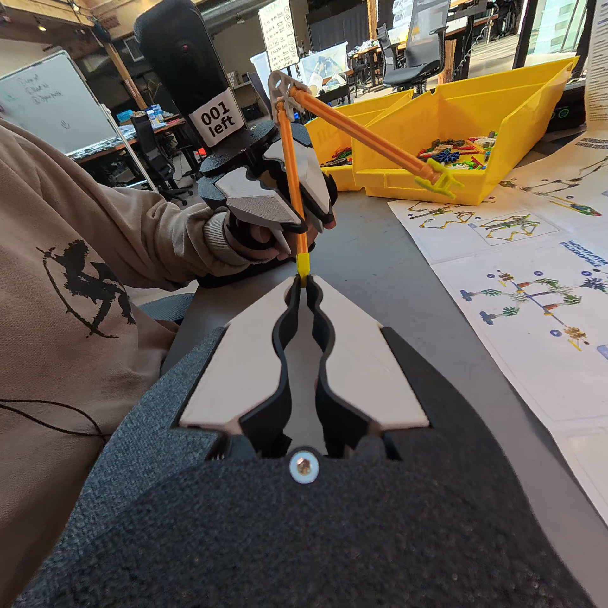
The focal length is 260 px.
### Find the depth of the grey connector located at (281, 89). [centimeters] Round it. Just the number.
11

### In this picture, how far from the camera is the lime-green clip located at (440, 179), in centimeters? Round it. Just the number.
12

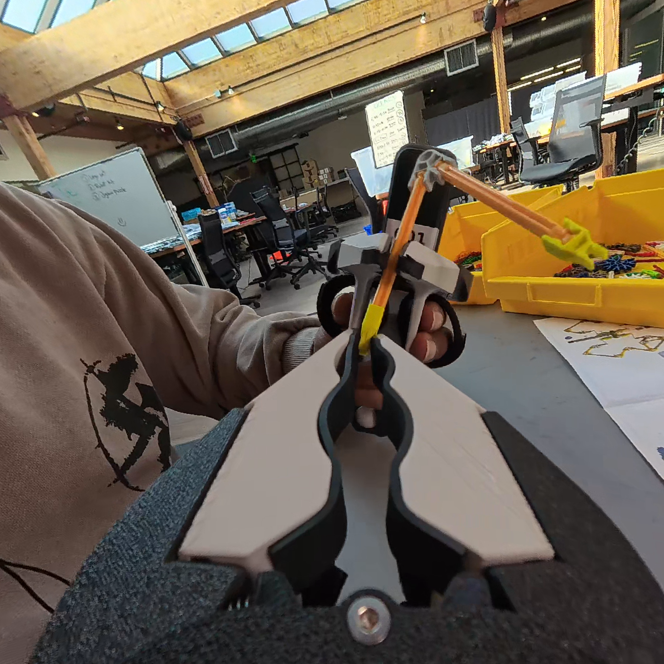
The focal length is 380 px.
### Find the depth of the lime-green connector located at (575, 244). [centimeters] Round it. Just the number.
13

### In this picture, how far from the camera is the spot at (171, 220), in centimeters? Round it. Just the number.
310

